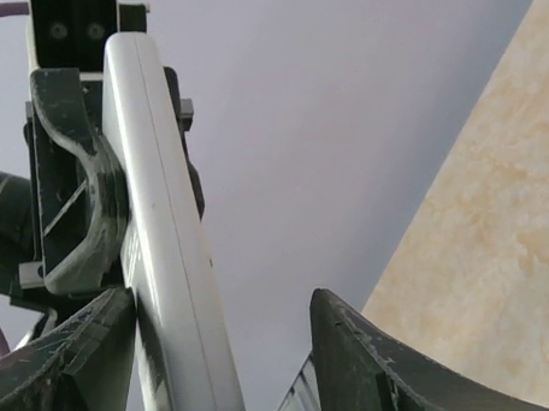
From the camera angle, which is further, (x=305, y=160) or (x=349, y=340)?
(x=305, y=160)

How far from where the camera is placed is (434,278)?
0.59 meters

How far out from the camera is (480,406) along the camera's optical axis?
0.07 meters

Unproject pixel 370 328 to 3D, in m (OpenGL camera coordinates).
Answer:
(0.020, -0.026, -0.111)

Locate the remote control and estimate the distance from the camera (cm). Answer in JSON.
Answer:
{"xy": [178, 296], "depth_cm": 12.1}

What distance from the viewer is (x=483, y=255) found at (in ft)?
1.76

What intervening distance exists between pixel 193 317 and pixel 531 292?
0.42 meters

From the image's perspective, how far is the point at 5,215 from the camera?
0.28 metres

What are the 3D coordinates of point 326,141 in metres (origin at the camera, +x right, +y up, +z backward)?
(0.067, 0.084, -0.701)

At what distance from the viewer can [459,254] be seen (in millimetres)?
569

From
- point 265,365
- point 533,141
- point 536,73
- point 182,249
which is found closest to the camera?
point 182,249

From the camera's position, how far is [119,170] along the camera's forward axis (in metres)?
0.15

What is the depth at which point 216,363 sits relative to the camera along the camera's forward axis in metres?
0.11

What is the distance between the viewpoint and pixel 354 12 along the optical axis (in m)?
0.67

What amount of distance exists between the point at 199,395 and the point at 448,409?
5.8 cm

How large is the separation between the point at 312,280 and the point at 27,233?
514 millimetres

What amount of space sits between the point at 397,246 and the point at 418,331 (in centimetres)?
19.7

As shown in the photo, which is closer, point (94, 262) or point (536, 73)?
point (94, 262)
